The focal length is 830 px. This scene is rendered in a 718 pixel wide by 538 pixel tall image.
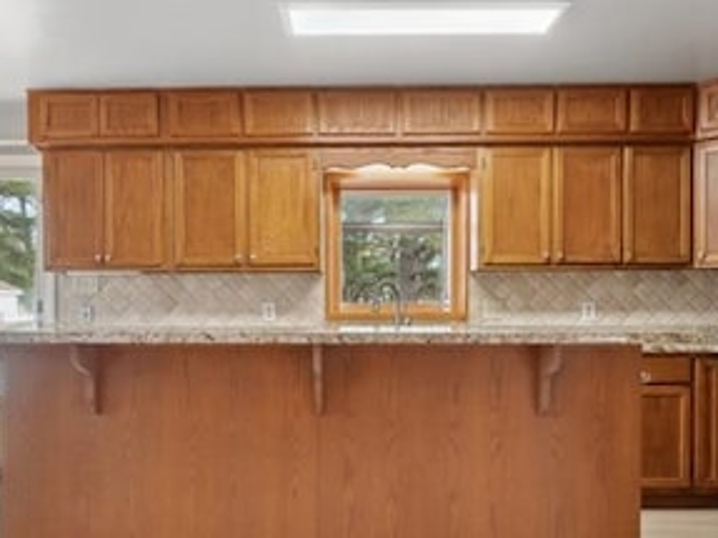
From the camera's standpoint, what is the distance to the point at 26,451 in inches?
112

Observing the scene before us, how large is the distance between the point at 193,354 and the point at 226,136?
2445mm

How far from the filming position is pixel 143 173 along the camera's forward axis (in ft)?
16.7

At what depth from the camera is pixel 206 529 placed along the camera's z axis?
283 centimetres

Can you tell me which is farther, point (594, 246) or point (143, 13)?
point (594, 246)

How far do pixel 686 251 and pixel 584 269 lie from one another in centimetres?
60

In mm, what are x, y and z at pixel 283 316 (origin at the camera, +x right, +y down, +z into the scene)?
(-486, 313, 5357)

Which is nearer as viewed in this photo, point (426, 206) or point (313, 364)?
point (313, 364)

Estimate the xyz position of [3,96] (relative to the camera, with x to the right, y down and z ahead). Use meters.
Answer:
(-2.26, -1.09, 5.33)

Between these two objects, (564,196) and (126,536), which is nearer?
(126,536)

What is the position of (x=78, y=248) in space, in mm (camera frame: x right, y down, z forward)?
(-1718, -117, 5092)

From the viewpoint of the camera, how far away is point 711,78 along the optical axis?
488 cm

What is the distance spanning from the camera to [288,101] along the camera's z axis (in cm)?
504

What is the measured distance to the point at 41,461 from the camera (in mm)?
2839

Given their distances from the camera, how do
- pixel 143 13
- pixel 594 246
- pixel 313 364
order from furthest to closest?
1. pixel 594 246
2. pixel 143 13
3. pixel 313 364

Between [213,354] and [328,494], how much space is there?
0.63 m

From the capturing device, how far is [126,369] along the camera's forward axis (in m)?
2.87

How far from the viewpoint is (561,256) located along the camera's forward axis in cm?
504

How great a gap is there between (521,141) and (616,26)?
3.89 feet

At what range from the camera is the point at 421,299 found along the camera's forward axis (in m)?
5.37

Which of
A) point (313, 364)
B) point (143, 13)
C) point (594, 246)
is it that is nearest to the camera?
point (313, 364)

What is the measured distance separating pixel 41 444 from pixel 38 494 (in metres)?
0.17

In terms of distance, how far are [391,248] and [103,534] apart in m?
3.00
